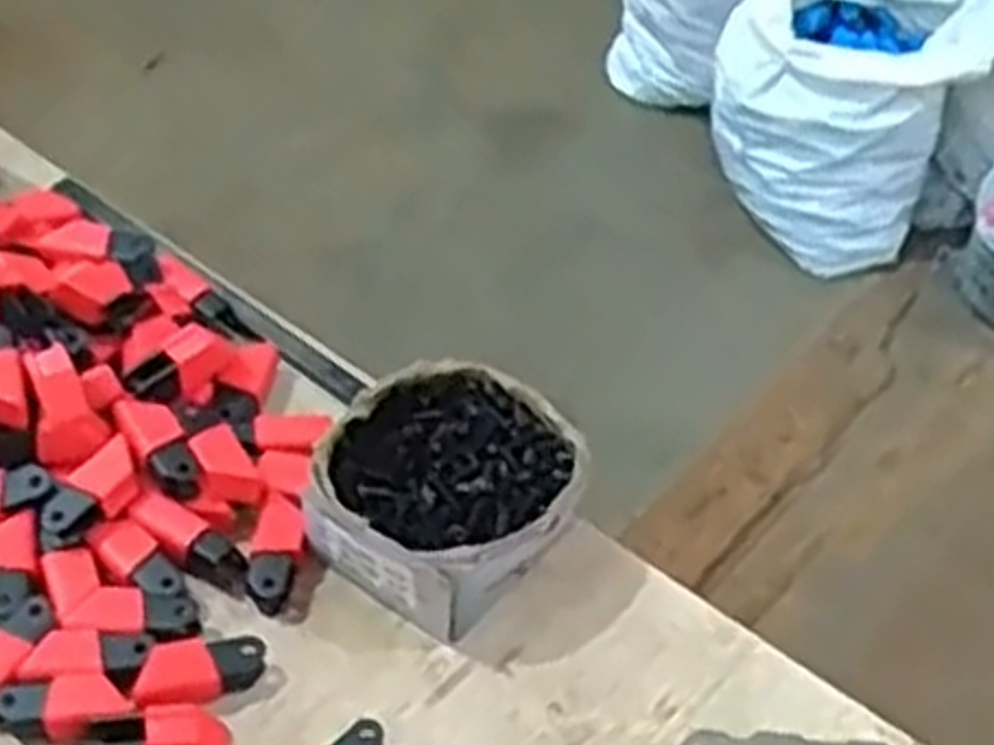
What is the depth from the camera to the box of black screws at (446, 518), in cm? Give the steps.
Edges: (533, 387), (347, 580)
Physical size parallel to the image plane ≈ 17.5 cm
Apparent size = √((533 − 347)² + (580 − 387)²) = 268 px
Focal length ≈ 1480 px
Depth = focal length × physical size / apparent size = 1480 × 17.5 / 268 = 96.6 cm
